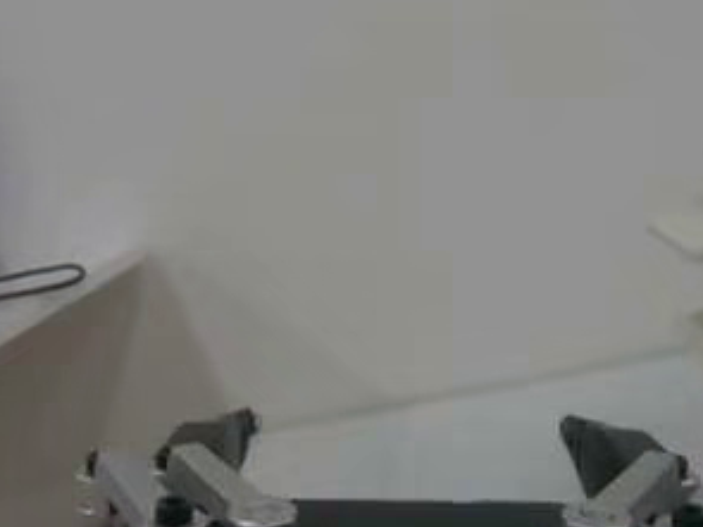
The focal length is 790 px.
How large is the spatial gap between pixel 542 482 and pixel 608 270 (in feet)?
0.724

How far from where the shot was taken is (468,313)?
0.714 metres

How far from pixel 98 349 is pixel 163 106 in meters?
0.248

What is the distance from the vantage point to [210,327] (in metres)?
0.760

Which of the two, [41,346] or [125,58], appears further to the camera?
[41,346]

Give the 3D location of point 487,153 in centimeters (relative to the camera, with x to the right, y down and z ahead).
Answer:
(12.0, -9.6, 68.4)

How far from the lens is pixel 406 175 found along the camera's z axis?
70.0 cm

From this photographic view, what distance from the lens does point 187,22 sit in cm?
70.8

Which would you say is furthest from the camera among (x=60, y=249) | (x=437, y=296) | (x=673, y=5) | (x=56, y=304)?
(x=60, y=249)

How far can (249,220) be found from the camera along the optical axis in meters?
0.733

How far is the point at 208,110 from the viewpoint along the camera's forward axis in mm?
720

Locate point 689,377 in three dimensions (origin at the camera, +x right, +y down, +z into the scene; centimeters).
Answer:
(27.7, 9.3, 63.4)

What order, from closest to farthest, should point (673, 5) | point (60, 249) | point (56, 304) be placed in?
point (56, 304) → point (673, 5) → point (60, 249)

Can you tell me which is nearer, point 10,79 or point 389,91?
point 389,91

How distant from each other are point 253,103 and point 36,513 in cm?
48.2

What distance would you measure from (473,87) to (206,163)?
25.4cm

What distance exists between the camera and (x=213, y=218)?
2.424 feet

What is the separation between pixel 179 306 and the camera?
2.496ft

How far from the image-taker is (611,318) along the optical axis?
692mm

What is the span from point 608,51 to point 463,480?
1.218 ft

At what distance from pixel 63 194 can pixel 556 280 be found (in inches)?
18.56

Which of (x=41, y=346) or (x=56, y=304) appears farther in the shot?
(x=41, y=346)

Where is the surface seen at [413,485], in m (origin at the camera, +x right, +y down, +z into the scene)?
(0.047, 0.165, 0.592)
